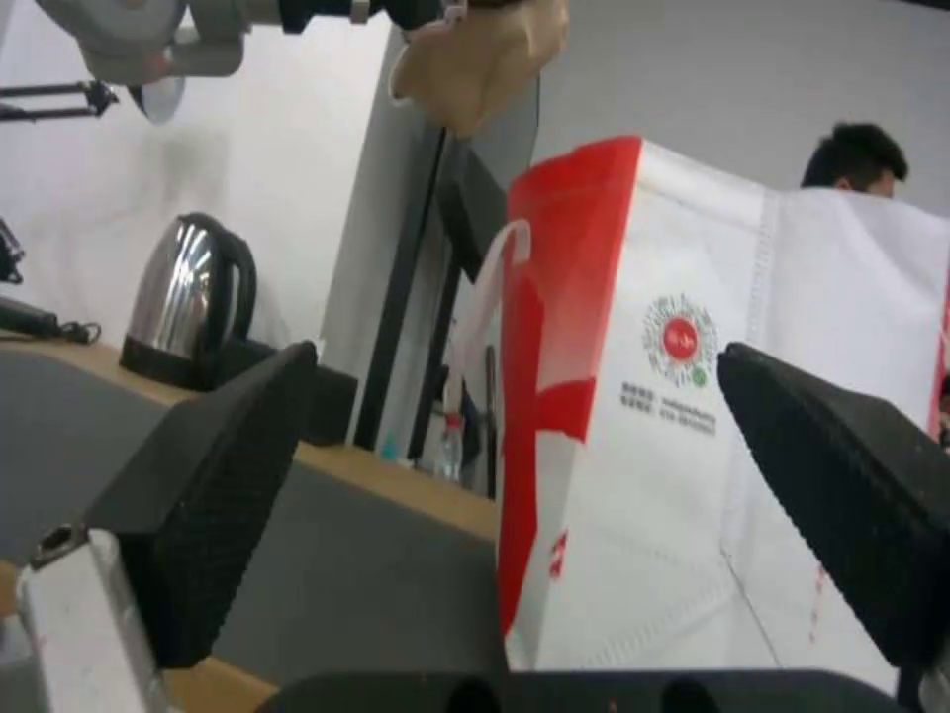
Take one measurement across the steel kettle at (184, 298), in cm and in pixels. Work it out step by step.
Physical size ≈ 19.5 cm
Edges: (140, 286), (252, 317)
Size in the image = √((252 − 140)² + (317 − 286)²) = 116 px
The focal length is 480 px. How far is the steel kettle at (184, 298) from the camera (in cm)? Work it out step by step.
Depth = focal length × physical size / size in the image = 480 × 19.5 / 116 = 80.7 cm
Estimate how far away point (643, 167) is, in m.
0.320
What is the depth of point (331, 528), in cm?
51.0
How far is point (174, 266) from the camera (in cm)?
83.5
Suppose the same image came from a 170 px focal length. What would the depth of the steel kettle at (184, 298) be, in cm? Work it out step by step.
Depth = focal length × physical size / size in the image = 170 × 19.5 / 116 = 28.6 cm
